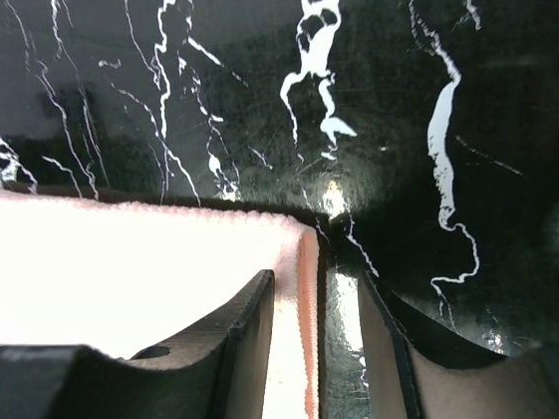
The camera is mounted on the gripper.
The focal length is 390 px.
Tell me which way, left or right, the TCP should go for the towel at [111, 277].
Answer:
left
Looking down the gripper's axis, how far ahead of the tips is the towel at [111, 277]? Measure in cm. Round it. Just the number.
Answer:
2
